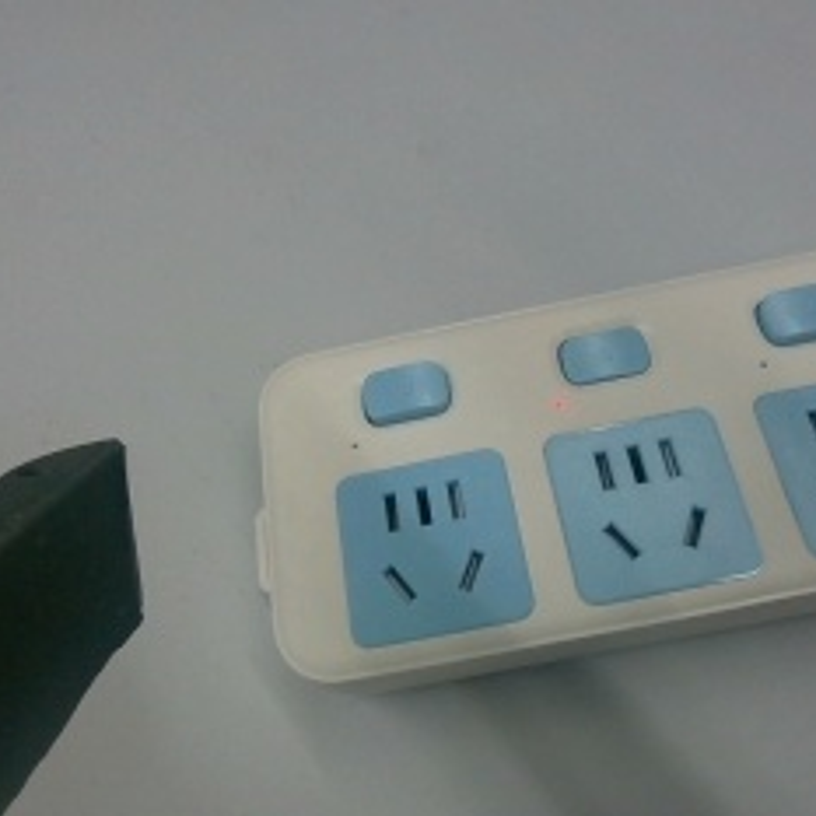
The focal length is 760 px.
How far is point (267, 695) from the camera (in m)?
0.165
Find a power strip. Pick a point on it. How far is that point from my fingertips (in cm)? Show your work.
Where the fingertips would meet: pixel (489, 463), depth ≈ 11.2 cm
Power strip: pixel (572, 474), depth ≈ 14.7 cm
Forward = object depth - fingertip depth = 14.7 - 11.2 = 3.5 cm
Right of the fingertips ≈ 1.9 cm
Down from the fingertips ≈ 0.4 cm
Straight-line distance = sqrt(forward^2 + right^2 + down^2) = sqrt(3.5^2 + 1.9^2 + 0.4^2) = 4.0 cm
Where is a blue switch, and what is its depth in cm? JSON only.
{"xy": [803, 313], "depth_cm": 15.3}
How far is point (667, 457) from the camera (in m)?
0.146
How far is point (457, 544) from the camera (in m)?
0.144
